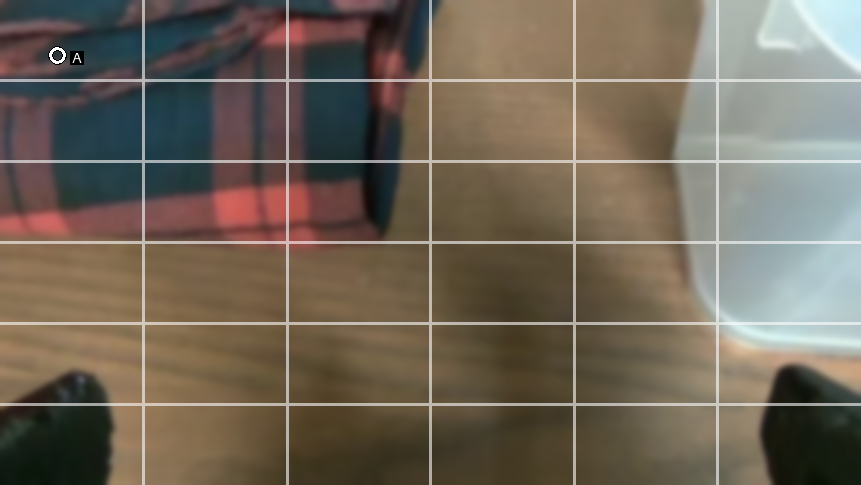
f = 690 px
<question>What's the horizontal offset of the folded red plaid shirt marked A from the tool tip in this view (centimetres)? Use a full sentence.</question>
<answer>The lateral offset of the folded red plaid shirt marked A from the gripper fingertips is 11.4 cm left.</answer>
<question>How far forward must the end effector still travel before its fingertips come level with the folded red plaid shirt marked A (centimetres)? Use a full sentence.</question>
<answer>The approach depth from the fingertips to the folded red plaid shirt marked A is about 13.6 cm.</answer>
